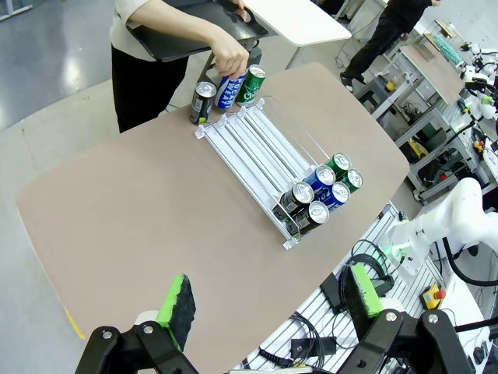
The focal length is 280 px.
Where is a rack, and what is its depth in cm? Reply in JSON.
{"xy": [263, 157], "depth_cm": 75.7}
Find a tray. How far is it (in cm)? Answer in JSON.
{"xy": [165, 47], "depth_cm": 64.6}
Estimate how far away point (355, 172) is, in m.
0.663
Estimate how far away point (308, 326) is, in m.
0.720
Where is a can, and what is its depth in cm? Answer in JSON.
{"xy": [205, 93], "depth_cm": 64.8}
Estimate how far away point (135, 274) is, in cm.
52.9
